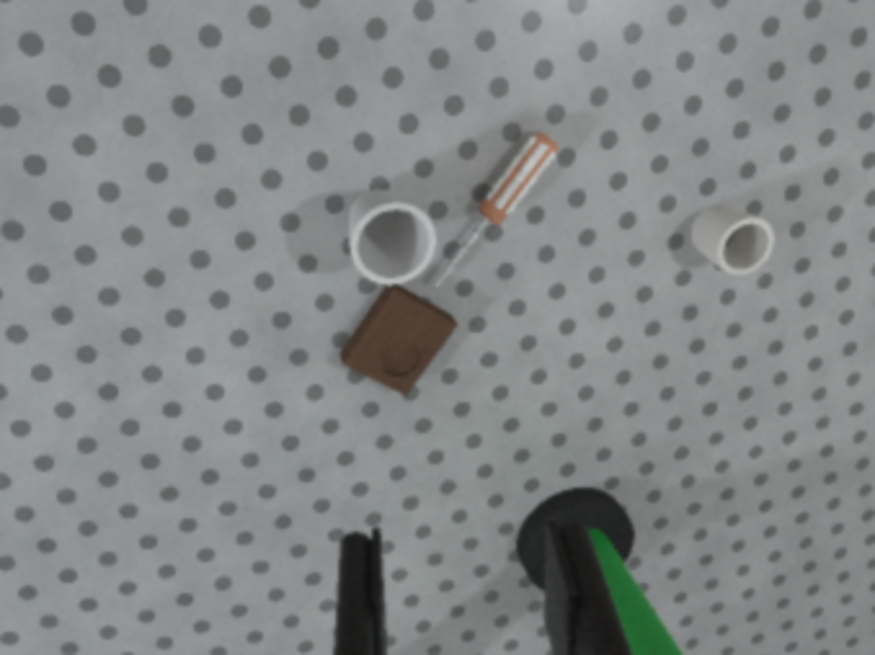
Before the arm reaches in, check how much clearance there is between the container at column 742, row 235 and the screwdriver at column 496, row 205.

0.12 meters

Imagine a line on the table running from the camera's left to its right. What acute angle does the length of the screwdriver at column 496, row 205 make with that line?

51 degrees

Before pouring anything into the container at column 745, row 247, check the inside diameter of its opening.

0.03 meters

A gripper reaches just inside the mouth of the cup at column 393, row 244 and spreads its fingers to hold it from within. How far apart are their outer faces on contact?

0.04 meters

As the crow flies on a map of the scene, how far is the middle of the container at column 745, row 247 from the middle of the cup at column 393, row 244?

0.24 meters

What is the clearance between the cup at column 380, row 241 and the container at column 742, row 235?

0.19 meters

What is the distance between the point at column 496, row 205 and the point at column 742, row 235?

0.18 meters

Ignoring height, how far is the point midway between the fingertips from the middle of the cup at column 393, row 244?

0.09 meters

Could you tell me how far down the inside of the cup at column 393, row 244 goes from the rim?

0.05 meters

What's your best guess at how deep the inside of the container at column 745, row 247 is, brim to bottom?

0.03 meters

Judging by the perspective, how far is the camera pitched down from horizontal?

60 degrees

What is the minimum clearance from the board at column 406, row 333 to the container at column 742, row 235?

0.17 meters

